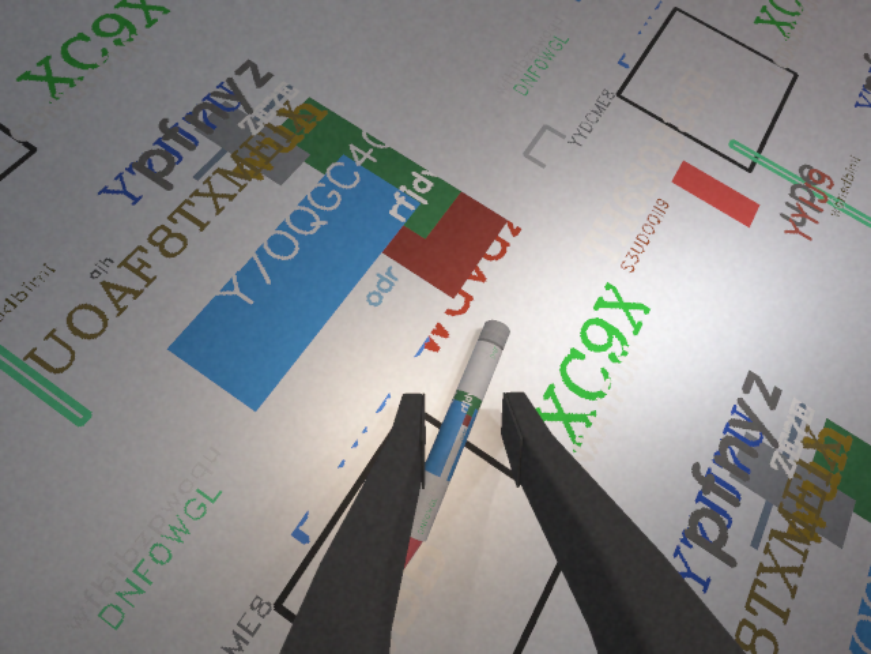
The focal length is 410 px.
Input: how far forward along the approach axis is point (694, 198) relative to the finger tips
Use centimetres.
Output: Along the gripper's pointing direction, point (694, 198) lies ahead of the fingertips by 6.1 cm.
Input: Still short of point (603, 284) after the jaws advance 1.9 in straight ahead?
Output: no
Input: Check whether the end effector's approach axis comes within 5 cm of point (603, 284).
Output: no
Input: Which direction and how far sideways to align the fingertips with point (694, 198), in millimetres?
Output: The left/right gap between the gripper fingers and point (694, 198) measures 99 mm right.
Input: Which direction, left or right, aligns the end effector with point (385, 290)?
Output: Point (385, 290) lies to the gripper's left.
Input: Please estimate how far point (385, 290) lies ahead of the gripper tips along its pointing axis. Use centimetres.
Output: Projected onto the approach axis, the distance from the fingertips to point (385, 290) comes to 2.8 cm.
